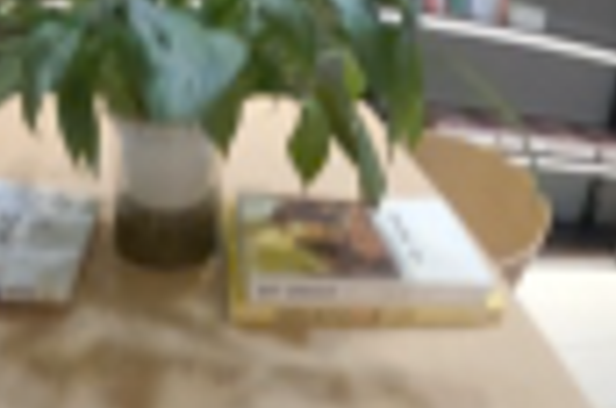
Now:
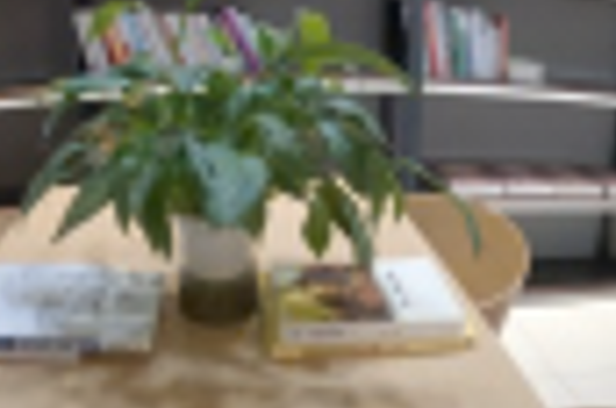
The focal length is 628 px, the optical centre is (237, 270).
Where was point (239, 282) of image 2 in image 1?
[195, 214]
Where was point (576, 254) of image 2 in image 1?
[561, 216]
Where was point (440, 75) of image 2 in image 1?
[435, 9]
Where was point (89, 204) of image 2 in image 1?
out of view
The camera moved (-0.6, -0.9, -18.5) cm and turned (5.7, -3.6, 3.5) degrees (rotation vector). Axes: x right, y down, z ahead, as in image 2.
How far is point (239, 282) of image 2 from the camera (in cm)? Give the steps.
Match in image 1: (195, 214)
Lens distortion: small
With the camera's turn undone = (195, 214) rotated by (-5.7, 3.6, -3.5) degrees = (233, 278)
Parallax in x = 233 − 239 = -6 px, too small to triangulate
Depth ≈ 73.0 cm
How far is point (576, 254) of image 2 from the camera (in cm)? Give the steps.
Match in image 1: (561, 216)
Lens distortion: too large to triangulate
Depth ≈ 249.5 cm
